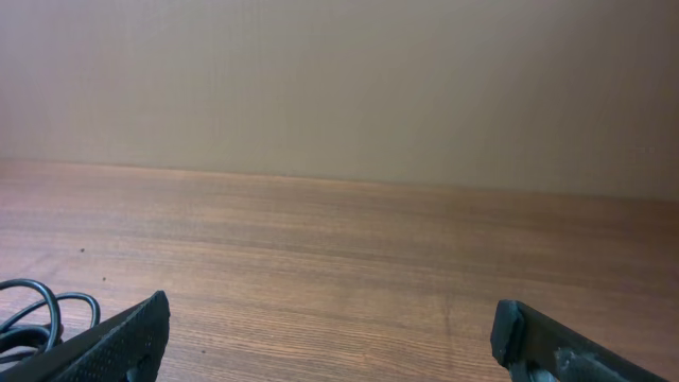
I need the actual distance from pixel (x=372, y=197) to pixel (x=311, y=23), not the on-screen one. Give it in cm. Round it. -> It's about 30 cm.
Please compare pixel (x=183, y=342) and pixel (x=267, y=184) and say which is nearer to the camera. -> The closer one is pixel (x=183, y=342).
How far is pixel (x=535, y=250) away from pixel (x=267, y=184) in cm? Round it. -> ~43 cm
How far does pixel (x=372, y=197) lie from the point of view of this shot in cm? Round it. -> The depth is 58 cm.
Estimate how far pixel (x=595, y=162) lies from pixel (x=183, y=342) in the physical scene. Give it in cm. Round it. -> It's about 66 cm.
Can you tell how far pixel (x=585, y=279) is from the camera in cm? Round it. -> About 39 cm from the camera.
